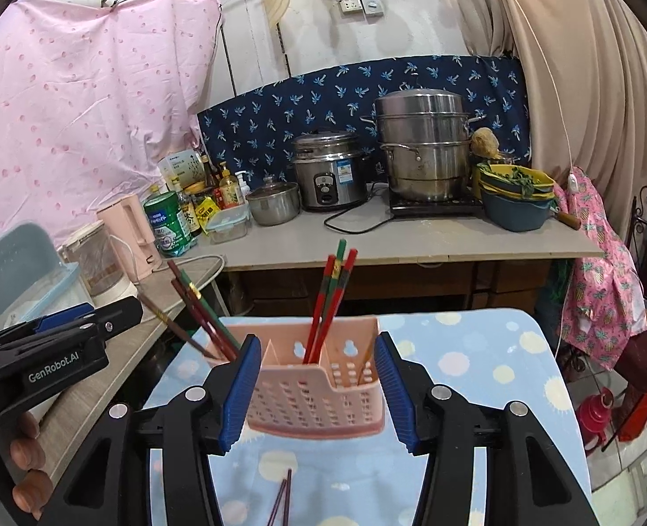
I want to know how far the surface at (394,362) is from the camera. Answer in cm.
9.4 cm
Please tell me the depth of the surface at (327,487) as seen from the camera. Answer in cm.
23.6 cm
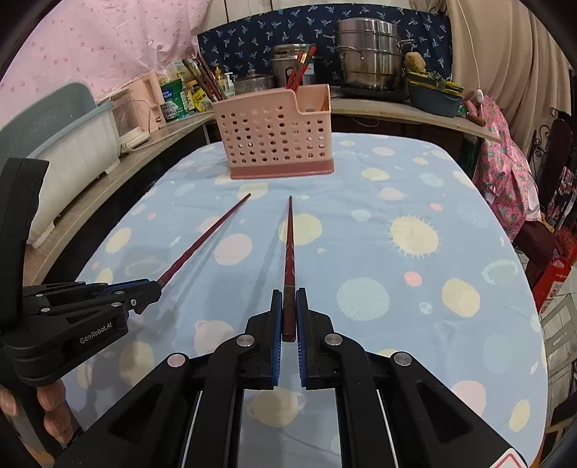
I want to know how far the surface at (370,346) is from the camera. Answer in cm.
16.1 cm
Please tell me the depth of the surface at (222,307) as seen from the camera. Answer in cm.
20.6 cm
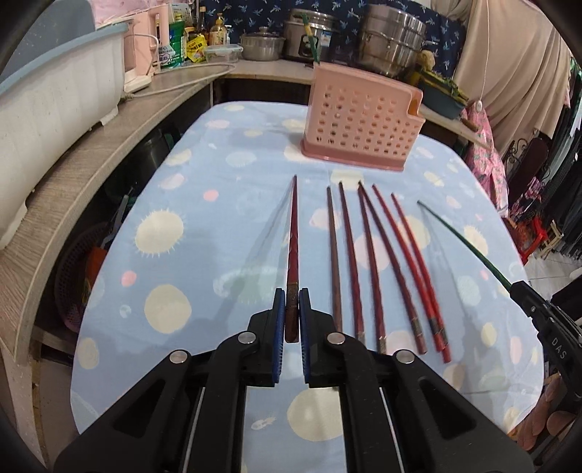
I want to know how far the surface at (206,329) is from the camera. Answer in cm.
17.2 cm
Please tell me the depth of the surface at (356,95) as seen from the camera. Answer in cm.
25.4 cm
